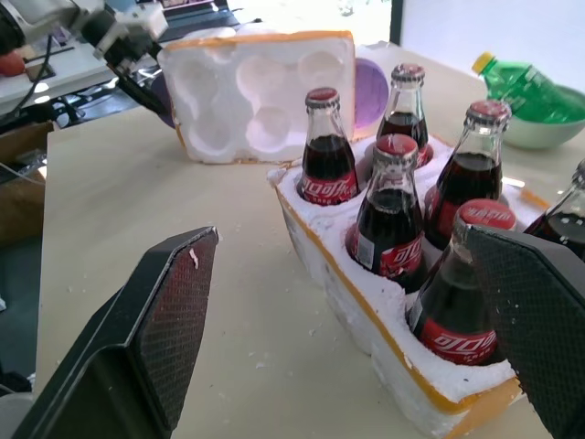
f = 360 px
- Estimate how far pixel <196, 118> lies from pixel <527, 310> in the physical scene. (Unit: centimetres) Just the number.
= 49.2
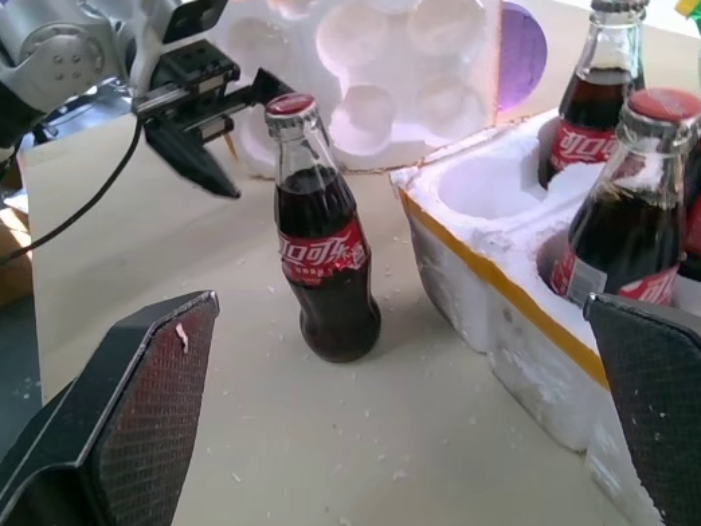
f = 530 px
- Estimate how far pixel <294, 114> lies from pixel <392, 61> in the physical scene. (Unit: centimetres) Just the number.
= 23.2
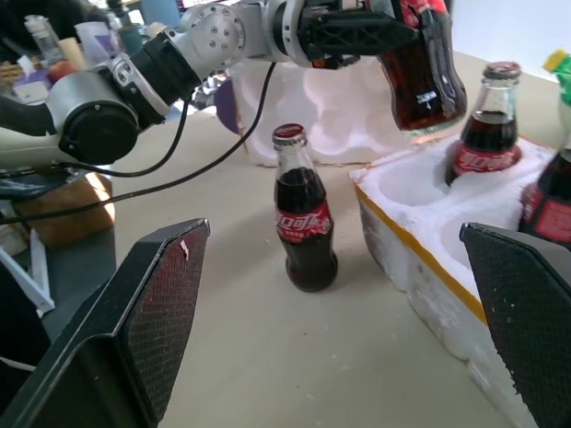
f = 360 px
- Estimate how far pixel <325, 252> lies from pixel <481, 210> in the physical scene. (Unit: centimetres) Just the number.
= 14.2
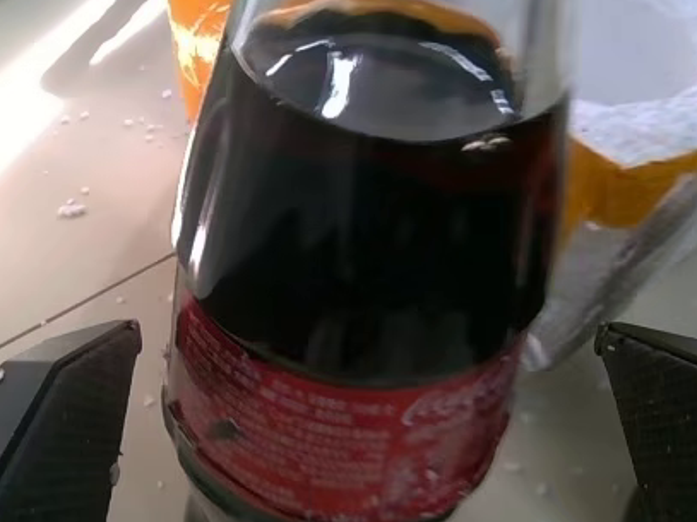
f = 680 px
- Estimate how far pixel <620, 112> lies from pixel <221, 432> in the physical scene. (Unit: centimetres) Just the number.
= 10.4
